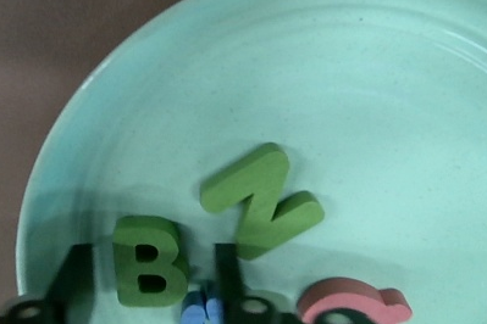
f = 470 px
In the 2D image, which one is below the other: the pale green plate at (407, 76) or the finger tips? The finger tips.
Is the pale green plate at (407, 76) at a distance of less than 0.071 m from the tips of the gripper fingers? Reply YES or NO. NO.
